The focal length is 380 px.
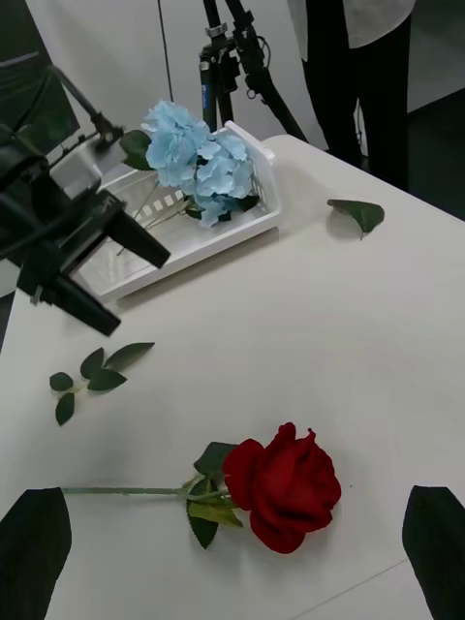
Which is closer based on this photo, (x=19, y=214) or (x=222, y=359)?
(x=19, y=214)

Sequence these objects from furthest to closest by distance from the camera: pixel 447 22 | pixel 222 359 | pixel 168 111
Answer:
1. pixel 447 22
2. pixel 168 111
3. pixel 222 359

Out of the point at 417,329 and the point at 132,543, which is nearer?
the point at 132,543

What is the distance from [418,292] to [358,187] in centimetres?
27.8

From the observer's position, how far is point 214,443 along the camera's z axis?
0.378 meters

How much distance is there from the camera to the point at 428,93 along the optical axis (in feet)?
7.536

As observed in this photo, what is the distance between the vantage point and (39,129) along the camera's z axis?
1.630 m

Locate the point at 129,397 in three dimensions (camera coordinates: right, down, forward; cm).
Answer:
(-12.4, 10.9, 47.9)

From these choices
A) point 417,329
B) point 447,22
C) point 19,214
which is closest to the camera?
point 19,214

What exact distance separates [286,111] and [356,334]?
2.789 feet

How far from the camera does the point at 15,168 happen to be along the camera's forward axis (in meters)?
0.290

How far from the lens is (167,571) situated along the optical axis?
1.051 feet

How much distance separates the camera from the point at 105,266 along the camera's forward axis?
0.703 metres

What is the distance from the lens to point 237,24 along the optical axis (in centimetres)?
87.8

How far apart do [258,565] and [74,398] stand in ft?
1.048

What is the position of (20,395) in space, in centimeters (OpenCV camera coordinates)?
(-30.2, 12.3, 55.3)

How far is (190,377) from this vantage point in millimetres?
469

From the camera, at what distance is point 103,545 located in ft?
1.162

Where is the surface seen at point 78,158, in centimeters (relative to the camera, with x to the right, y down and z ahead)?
(-10.1, -10.4, 25.7)

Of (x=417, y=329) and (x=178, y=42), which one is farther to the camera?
(x=178, y=42)

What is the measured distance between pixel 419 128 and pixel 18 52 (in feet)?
6.889

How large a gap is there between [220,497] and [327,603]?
113 millimetres

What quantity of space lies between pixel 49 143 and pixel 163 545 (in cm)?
181.6
